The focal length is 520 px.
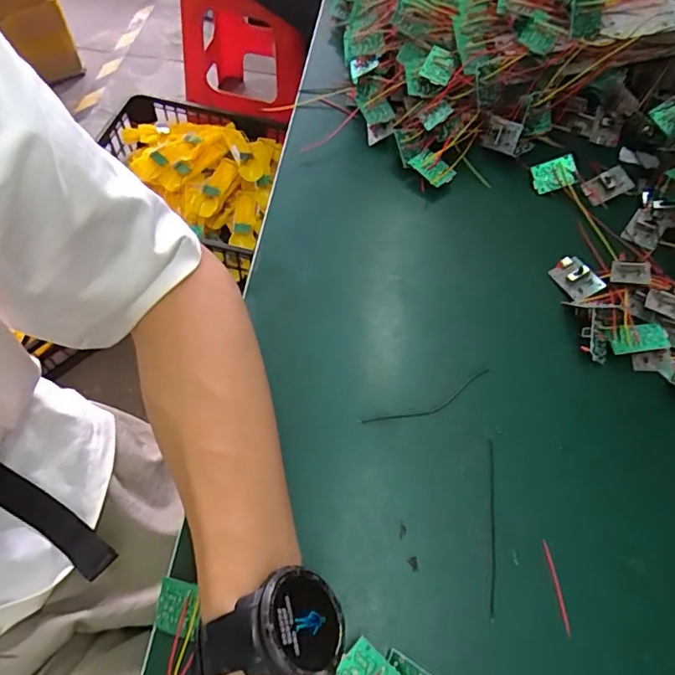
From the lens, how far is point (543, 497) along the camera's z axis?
327mm

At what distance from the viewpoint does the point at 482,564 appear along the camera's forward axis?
0.984 ft

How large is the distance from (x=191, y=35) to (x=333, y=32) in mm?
951

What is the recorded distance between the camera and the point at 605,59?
1.515ft

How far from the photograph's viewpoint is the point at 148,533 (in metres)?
0.409

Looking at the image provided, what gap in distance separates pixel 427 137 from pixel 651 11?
22.3 centimetres

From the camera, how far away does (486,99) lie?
1.470ft

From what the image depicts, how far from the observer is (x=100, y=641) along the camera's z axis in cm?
38.2

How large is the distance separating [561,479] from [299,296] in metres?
0.221

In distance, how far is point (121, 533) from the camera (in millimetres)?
408

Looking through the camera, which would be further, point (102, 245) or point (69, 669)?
point (69, 669)

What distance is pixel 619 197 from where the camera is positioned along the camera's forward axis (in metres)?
0.456

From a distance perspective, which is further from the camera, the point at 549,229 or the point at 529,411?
the point at 549,229

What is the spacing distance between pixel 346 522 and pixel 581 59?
0.446 metres

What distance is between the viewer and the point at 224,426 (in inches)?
10.55

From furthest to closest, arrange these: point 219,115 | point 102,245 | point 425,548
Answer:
1. point 219,115
2. point 425,548
3. point 102,245

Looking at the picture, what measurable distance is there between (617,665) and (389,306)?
0.255 m

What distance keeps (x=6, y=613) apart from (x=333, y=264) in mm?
345

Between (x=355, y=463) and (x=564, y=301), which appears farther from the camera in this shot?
(x=564, y=301)

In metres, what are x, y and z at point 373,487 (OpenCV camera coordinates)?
(0.022, 0.093, 0.318)

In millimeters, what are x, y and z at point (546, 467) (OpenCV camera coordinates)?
(137, 85, 338)

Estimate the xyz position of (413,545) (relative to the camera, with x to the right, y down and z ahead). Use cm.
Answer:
(4.4, 12.2, 30.2)

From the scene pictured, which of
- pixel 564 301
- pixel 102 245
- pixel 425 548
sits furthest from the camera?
pixel 564 301
